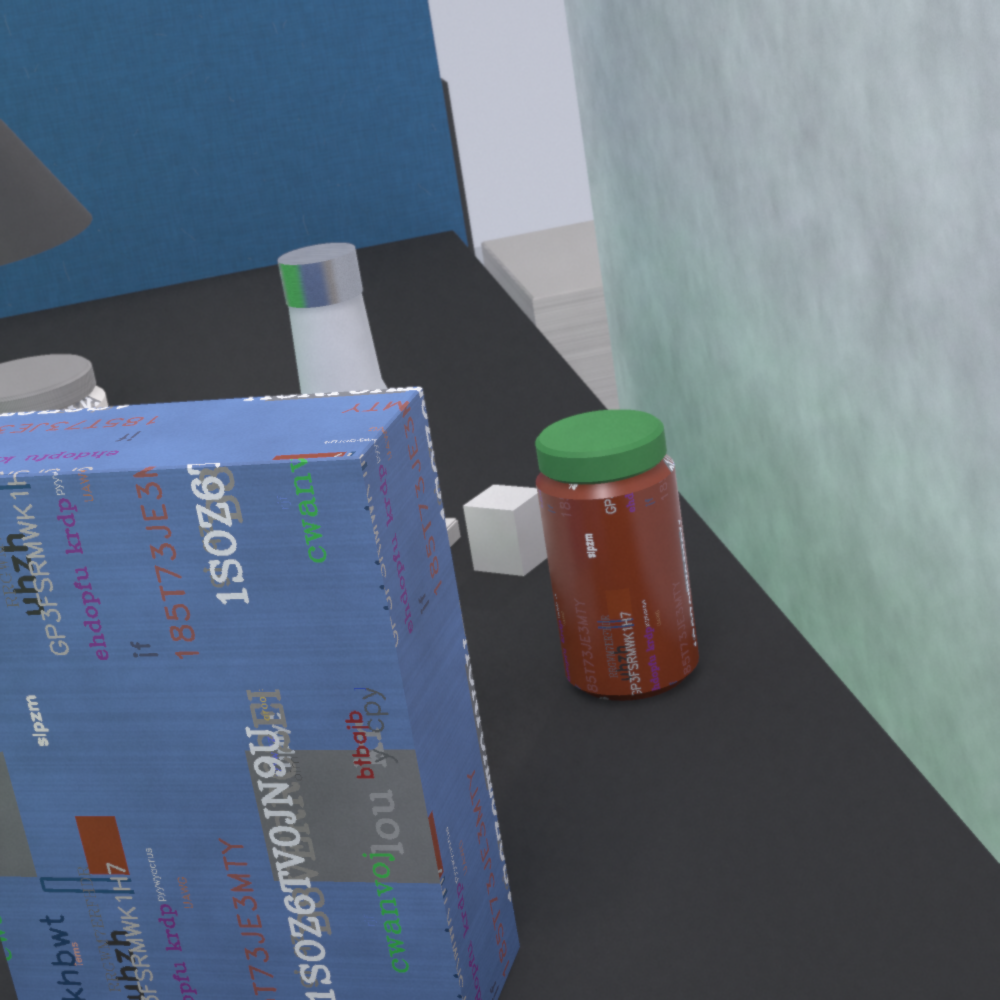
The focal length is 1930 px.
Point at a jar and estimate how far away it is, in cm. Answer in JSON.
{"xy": [616, 554], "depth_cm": 82.8}
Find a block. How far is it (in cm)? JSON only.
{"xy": [505, 530], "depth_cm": 100.4}
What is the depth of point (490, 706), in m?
0.876
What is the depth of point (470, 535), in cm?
101.8
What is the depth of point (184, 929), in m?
0.649
